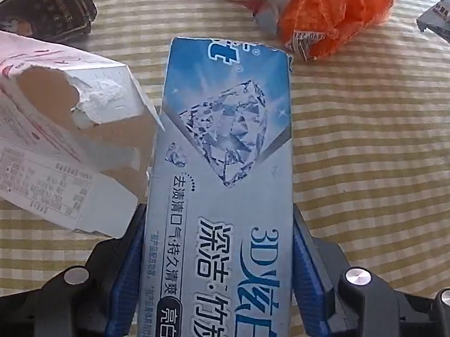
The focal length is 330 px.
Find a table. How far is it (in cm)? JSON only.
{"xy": [407, 211], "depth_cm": 16.2}
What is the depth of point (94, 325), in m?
0.064
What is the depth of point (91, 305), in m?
0.070
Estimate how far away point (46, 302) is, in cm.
6.5
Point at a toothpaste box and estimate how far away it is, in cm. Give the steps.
Position in the image: (217, 228)
Endpoints: (144, 234), (292, 245)
Span in the image = sqrt((292 - 144)**2 + (245 - 234)**2) = 148 px
Actual span ~ 4.6 cm
Depth = focal length * actual span / span in the image = 330 * 4.6 / 148 = 10.3 cm
